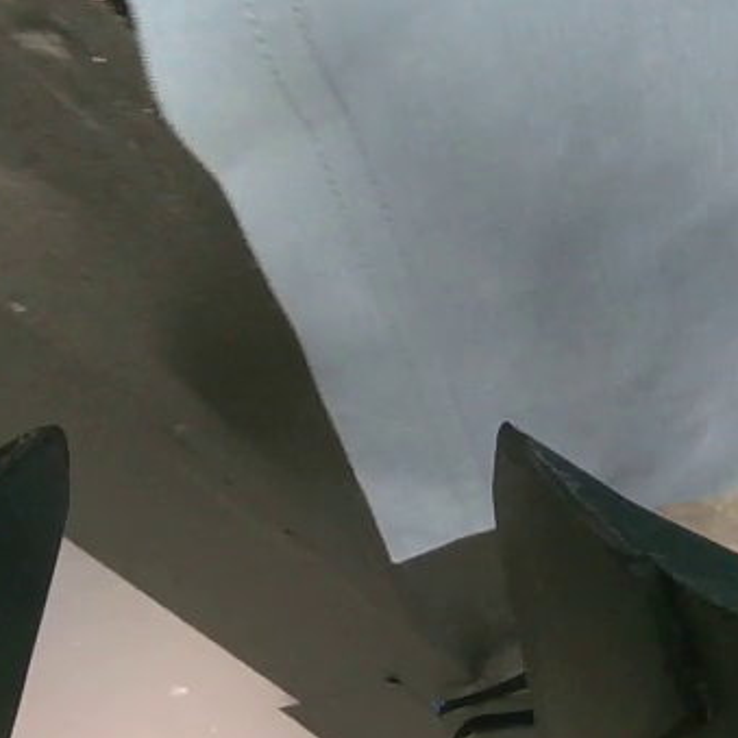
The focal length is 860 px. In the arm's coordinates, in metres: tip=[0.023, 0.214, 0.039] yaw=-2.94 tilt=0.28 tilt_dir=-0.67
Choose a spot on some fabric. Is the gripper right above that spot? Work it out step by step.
Fabric: at (586, 123)
Spot straight below the gripper: (308, 346)
Gap right in the image ≈ 0.046 m
Gap up in the image ≈ 0.050 m
Image right, in the arm's axes = (cos(yaw), sin(yaw)) = (cos(-2.94), sin(-2.94)) = (-0.980, -0.200)
Image up, in the arm's axes = (-sin(yaw), cos(yaw)) = (0.200, -0.980)
Move = gap right × image right + gap up × image up = 0.046 × (-0.980, -0.200) + 0.050 × (0.200, -0.980) = (-0.035, -0.058) m
Goal = tip + move = (0.023, 0.214) + (-0.035, -0.058) = (-0.012, 0.156) m
Length of the move = √((-0.035)² + (-0.058)²) = 0.068 m
Lined up (within 0.02 m)? 0.068 ≥ 0.02, so no
